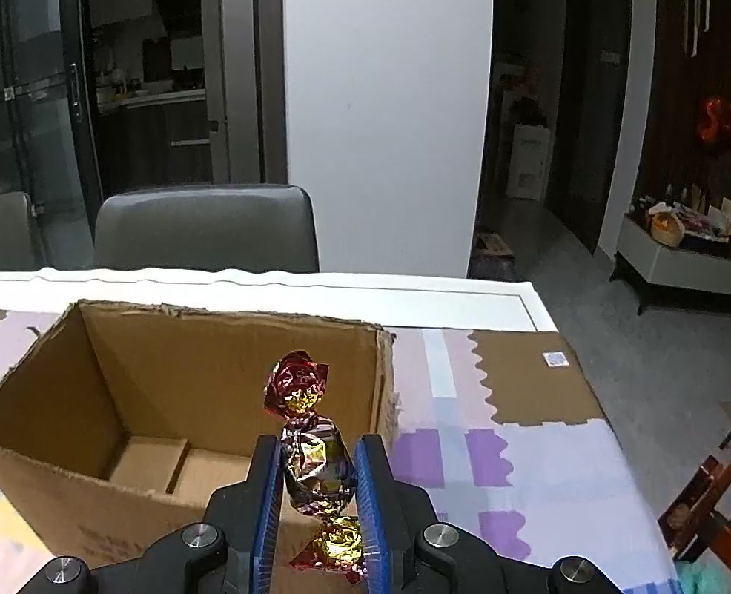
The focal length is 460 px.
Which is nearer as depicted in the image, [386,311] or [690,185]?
[386,311]

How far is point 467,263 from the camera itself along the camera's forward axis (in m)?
1.537

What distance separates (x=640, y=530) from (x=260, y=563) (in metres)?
0.391

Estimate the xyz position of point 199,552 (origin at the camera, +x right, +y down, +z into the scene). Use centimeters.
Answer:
(-2.7, 4.2, 6.3)

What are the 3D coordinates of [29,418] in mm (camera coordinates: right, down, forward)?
(-222, 79, 236)

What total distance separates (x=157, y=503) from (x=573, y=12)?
11.897 feet

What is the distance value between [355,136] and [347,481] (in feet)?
4.327

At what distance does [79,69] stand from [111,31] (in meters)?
2.456

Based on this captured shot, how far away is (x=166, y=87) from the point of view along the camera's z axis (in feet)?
10.483

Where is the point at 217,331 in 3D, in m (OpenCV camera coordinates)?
(-0.101, 0.023, 0.300)

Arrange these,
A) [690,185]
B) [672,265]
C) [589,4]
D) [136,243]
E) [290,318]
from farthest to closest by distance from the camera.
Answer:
[589,4] > [690,185] > [672,265] > [136,243] > [290,318]

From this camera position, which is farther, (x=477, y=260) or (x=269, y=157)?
(x=477, y=260)

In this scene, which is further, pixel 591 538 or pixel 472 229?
pixel 472 229

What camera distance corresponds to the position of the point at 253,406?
0.333 m

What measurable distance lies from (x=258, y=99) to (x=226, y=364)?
1.227 meters

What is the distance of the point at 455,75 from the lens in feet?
4.008

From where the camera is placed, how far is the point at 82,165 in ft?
4.607

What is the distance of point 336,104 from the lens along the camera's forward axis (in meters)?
1.267

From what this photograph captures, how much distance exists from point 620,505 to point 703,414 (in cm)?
164.4

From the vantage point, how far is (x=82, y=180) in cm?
143.0

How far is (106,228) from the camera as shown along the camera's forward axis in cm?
67.8

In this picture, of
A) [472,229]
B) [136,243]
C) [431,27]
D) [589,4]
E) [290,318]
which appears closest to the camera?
[290,318]

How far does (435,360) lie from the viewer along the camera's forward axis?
0.510 meters
